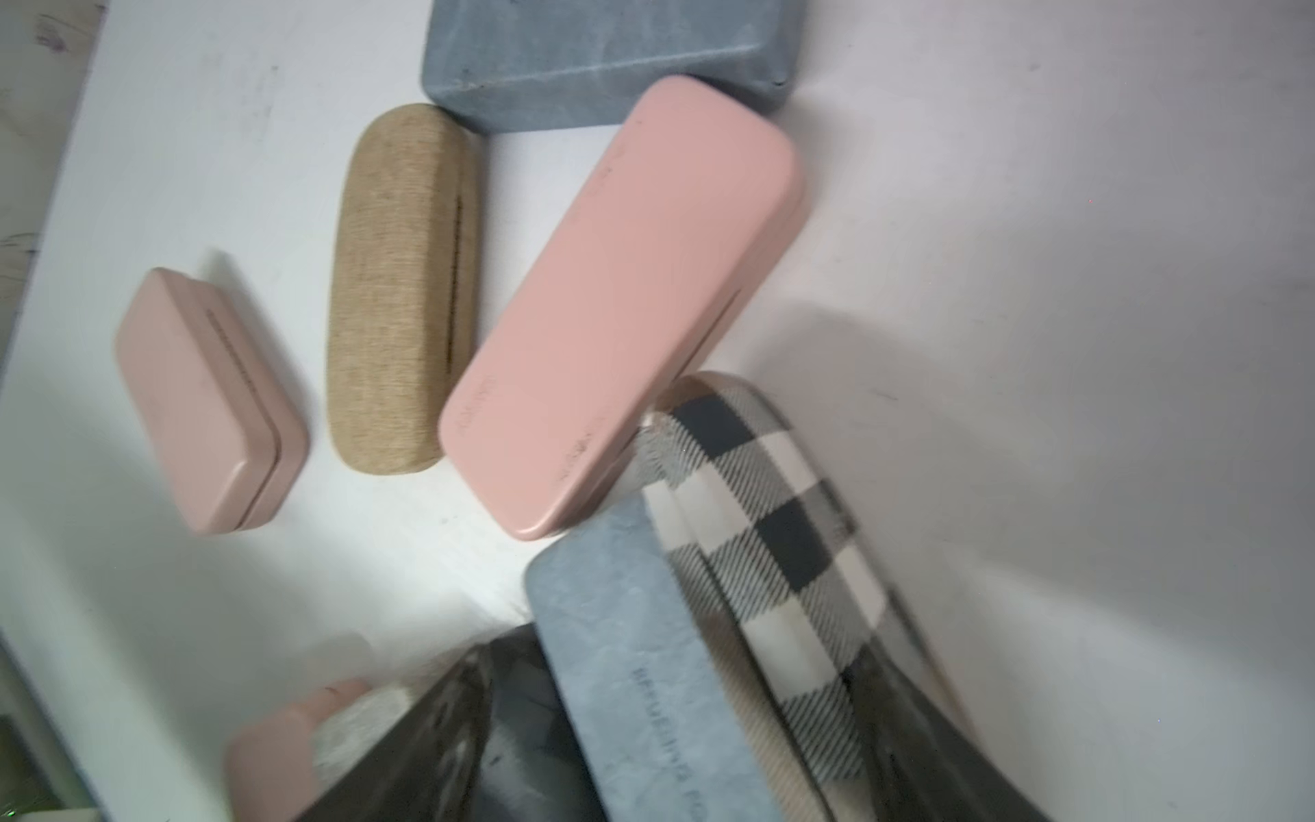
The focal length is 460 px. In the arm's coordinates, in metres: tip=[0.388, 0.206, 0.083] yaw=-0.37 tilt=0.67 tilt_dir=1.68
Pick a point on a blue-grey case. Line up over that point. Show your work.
Blue-grey case: at (626, 640)
Spot straight below the gripper: (734, 583)
Offset right in the image ≈ -0.019 m
Offset up in the image ≈ -0.005 m
Image right, in the arm's axes = (cos(yaw), sin(yaw)) = (cos(-0.37), sin(-0.37)) = (0.932, -0.362)
Image up, in the arm's axes = (-sin(yaw), cos(yaw)) = (0.362, 0.932)
Move = offset right × image right + offset up × image up = -0.019 × (0.932, -0.362) + (-0.005) × (0.362, 0.932) = (-0.020, 0.002) m
Goal = tip + move = (0.388, 0.206) + (-0.020, 0.002) = (0.368, 0.208) m
Distance to move = √((-0.020)² + 0.002²) = 0.02010 m
Lined up before the move (within 0.02 m)? 0.02010 ≥ 0.02, so no
